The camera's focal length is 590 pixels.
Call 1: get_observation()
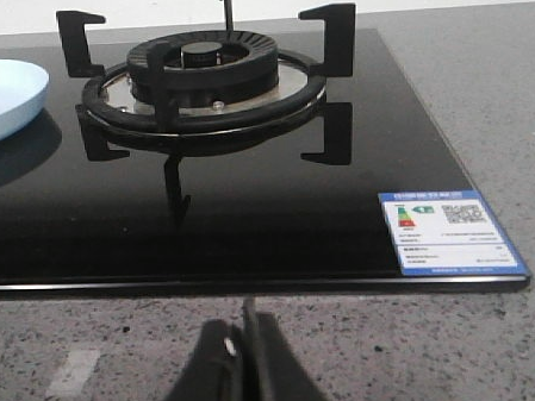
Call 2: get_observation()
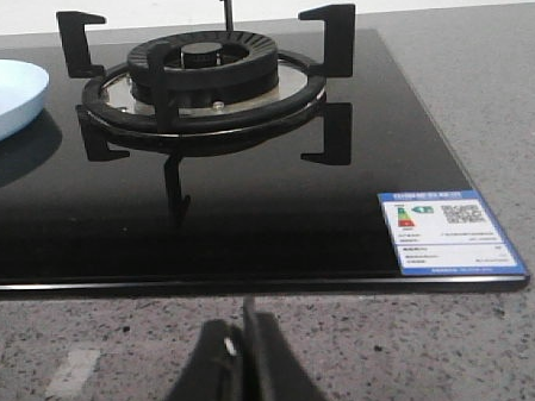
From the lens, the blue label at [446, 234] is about 257mm away.
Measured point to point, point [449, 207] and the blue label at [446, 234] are 24mm apart.
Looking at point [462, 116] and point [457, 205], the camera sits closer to point [457, 205].
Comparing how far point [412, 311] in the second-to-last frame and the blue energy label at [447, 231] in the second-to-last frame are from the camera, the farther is the blue energy label at [447, 231] in the second-to-last frame.
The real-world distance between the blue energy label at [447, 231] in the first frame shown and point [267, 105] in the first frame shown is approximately 160mm.
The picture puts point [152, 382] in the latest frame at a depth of 197mm.
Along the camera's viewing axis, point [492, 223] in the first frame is 263mm out.
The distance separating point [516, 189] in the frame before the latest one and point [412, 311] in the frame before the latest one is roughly 117mm.
